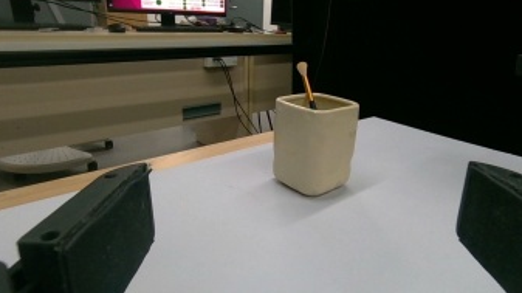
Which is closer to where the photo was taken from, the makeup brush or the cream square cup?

the cream square cup

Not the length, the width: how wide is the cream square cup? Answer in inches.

4 inches

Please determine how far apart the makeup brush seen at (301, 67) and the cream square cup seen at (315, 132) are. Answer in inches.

5 inches

